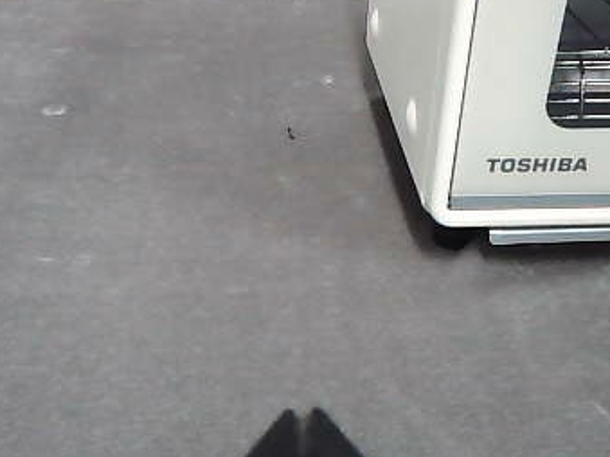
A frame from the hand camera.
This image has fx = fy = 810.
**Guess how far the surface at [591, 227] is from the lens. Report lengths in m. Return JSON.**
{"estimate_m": 0.357}

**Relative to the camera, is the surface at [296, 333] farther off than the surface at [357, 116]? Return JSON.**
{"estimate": false}

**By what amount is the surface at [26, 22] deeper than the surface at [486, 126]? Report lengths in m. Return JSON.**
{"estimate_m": 0.308}

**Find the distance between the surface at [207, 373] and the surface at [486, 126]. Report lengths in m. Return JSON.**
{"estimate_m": 0.147}

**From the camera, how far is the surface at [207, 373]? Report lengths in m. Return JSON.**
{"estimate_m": 0.309}

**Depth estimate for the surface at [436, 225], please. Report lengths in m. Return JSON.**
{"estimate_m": 0.392}

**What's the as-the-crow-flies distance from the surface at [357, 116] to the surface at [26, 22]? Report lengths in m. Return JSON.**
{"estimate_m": 0.296}

